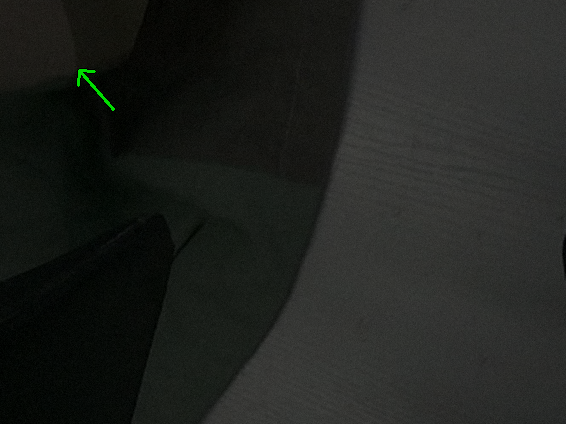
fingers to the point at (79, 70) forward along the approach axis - 100mm
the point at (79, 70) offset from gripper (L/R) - 107mm to the left
